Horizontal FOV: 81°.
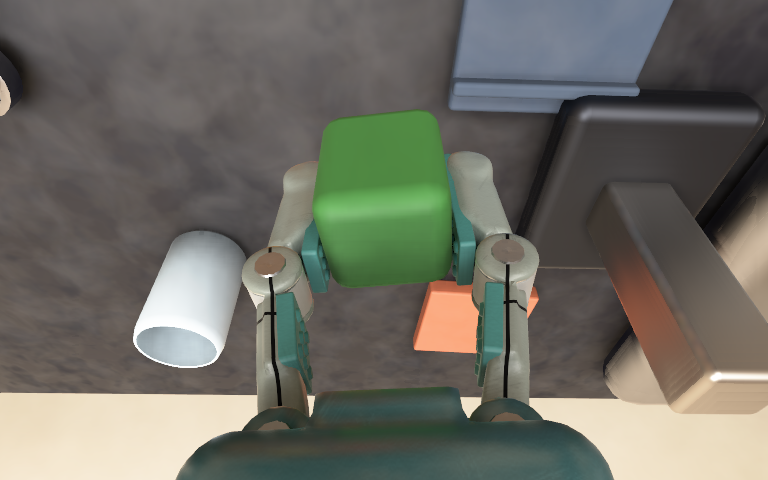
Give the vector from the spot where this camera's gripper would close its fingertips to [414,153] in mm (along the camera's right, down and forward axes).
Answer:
(5, -9, -24)

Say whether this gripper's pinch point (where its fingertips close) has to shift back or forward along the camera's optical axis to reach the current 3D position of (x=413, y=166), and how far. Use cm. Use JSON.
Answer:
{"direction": "back", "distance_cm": 2.7}

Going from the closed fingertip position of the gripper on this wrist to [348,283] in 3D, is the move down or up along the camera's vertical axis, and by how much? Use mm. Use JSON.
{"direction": "down", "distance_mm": 19}

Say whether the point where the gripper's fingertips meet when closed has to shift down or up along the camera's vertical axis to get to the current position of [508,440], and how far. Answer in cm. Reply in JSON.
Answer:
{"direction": "down", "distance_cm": 3.4}

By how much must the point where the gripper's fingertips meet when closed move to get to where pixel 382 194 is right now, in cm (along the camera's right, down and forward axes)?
(-0.1, 0.0, -3.1)

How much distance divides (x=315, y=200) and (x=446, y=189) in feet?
0.087

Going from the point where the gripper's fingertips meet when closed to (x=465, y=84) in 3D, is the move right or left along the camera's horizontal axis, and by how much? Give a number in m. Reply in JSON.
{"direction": "right", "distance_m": 0.050}

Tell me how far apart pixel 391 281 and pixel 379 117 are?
39 mm

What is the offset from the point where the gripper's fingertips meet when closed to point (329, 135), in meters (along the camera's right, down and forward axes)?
(-0.014, -0.015, -0.014)

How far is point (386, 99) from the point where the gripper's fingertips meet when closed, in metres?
0.212

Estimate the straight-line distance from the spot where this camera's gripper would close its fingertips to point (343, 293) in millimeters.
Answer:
358

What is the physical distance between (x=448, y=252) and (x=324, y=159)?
3.4 cm

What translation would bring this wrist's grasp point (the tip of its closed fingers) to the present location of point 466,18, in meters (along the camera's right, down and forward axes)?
(0.047, -0.119, 0.143)

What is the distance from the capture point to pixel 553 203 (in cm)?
33.6

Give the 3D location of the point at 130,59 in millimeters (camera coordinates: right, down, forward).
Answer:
(-163, -116, 291)

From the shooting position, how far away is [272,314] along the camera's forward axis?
0.290ft

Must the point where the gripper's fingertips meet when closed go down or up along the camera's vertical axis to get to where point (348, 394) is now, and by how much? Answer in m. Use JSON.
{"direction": "down", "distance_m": 0.032}

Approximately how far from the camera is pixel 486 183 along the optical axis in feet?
0.365

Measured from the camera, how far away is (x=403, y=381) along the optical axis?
610mm

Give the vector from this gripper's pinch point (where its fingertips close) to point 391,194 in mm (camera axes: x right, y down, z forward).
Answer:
(0, 0, -31)
